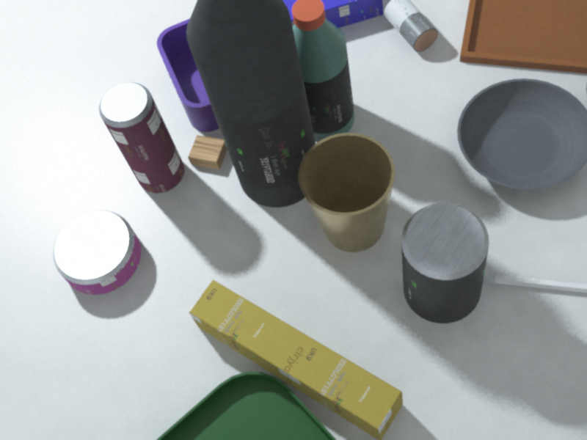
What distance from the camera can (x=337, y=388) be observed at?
2.389 ft

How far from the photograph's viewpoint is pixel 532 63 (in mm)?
905

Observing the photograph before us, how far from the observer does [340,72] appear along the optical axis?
81.5cm

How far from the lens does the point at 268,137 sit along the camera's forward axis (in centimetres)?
75.8

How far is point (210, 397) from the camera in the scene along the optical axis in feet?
2.52

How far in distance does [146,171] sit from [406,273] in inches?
11.59

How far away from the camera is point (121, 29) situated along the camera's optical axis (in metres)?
1.02

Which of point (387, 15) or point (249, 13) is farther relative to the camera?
point (387, 15)

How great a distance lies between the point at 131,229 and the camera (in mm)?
846

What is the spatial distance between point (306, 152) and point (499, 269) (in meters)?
0.22

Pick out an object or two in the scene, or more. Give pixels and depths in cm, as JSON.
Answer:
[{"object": "box", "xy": [298, 359], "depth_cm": 74.5}, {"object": "block", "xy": [208, 152], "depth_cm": 89.7}]

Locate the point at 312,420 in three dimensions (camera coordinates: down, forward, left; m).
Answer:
(0.183, 0.758, -0.017)

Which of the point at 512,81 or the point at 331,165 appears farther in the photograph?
the point at 512,81

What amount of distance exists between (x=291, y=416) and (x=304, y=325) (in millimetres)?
91

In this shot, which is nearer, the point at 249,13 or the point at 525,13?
the point at 249,13

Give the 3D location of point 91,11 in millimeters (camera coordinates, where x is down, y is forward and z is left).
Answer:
(-262, 1042, 253)

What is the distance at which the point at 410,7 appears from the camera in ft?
3.06

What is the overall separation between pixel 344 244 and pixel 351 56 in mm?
252
